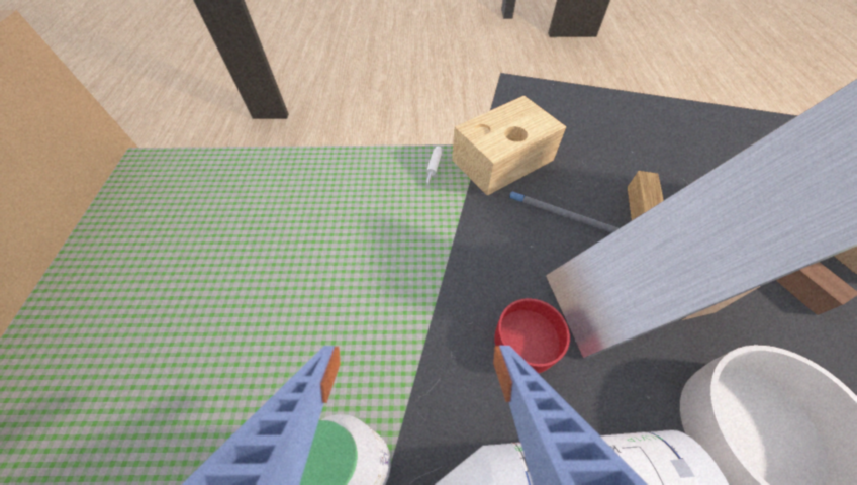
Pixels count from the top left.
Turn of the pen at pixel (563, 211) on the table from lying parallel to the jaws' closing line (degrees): 27
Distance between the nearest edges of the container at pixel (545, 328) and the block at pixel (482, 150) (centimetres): 13.3
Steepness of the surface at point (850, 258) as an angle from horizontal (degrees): 90
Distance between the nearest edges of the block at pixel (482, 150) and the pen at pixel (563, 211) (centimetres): 1.3
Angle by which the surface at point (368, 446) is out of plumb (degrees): 22
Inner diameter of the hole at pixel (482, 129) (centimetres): 1.7
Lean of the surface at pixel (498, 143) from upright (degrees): 90
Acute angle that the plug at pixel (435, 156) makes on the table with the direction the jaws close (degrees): 76
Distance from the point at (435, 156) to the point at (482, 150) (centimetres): 6.7
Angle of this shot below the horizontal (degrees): 56
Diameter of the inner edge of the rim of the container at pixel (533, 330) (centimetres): 5.0
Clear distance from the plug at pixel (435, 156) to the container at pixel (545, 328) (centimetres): 16.3
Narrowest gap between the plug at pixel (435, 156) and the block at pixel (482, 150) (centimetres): 1.3
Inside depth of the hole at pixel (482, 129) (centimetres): 0.4
